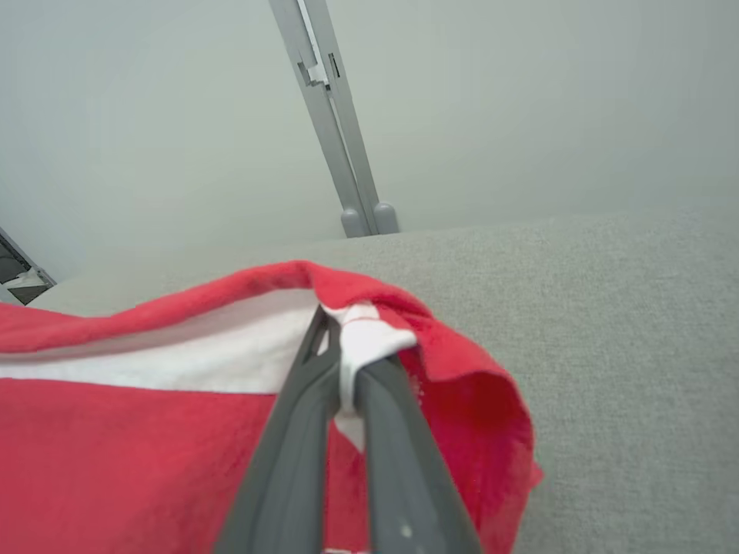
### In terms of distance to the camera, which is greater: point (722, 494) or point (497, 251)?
point (497, 251)

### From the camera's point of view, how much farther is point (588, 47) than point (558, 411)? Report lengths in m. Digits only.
0.301

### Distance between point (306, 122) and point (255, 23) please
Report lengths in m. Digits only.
0.163

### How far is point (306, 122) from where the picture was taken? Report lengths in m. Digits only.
0.642

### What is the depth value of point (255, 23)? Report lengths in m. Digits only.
0.550

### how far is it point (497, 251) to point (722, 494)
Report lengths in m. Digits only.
0.207

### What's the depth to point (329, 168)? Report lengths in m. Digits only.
0.691

